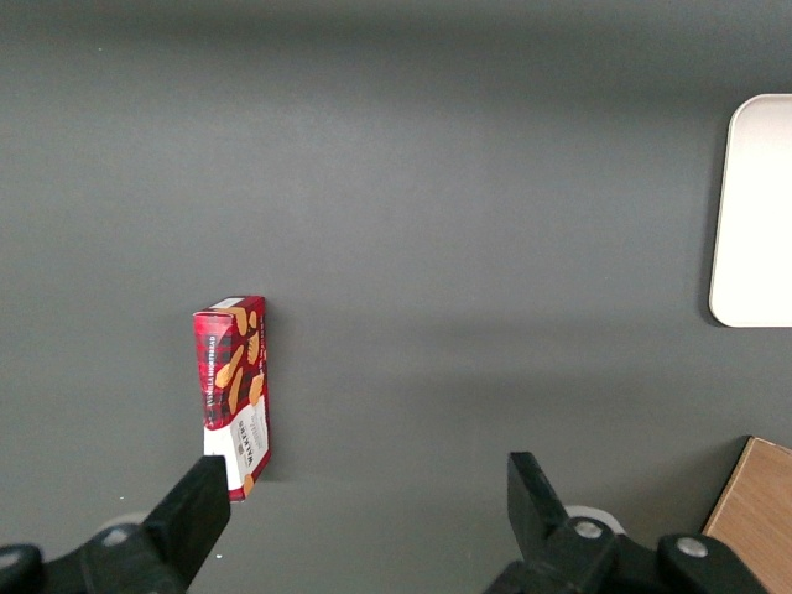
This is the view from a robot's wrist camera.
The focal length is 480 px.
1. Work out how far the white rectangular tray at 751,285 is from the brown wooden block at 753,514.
257 mm.
